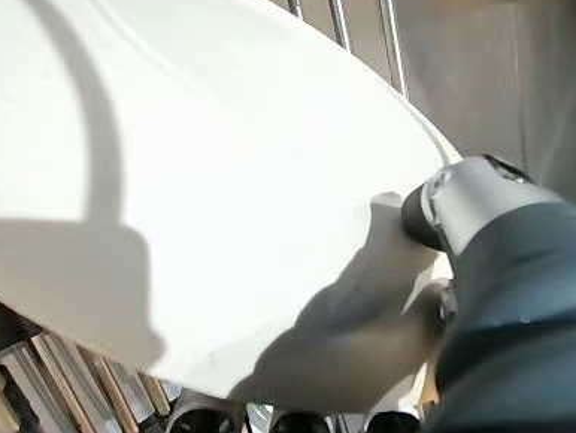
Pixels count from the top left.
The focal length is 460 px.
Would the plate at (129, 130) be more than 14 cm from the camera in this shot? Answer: no
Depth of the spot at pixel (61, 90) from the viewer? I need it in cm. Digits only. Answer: 9.6
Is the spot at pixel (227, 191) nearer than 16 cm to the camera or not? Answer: yes
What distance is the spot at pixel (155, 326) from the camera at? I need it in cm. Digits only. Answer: 9.6
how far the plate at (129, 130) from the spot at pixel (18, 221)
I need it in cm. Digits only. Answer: 2.6
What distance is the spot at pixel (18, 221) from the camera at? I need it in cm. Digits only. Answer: 8.9
